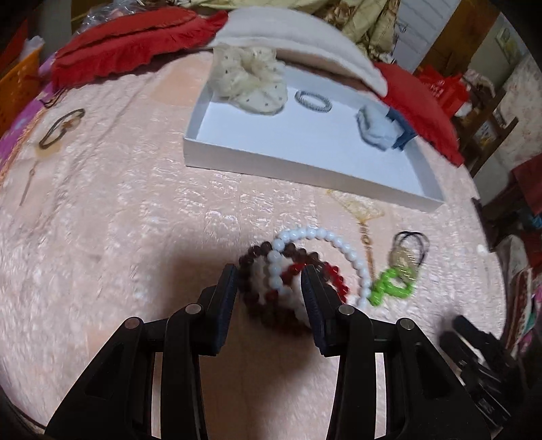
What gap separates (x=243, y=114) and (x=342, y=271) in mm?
197

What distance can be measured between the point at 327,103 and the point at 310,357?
1.087ft

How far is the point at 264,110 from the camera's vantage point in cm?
22.0

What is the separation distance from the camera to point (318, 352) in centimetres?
13.0

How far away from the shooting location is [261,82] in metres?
0.217

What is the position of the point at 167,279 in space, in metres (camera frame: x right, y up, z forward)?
(-0.069, -0.039, 0.127)

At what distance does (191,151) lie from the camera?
15.5 cm

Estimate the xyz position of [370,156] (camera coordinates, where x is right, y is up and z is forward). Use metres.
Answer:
(0.139, 0.090, 0.251)

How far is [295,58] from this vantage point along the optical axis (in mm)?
319

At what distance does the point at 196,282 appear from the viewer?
13.2cm

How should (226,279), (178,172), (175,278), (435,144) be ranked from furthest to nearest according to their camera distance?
1. (435,144)
2. (178,172)
3. (175,278)
4. (226,279)

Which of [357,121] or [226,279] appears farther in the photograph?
[357,121]

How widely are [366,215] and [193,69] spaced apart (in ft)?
1.018

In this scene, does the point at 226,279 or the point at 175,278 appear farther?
the point at 175,278

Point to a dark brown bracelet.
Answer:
(251,294)

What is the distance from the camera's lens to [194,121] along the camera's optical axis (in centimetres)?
16.9

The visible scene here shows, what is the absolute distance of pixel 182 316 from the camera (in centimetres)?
7.6

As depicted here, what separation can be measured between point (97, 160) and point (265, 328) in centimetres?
21.3
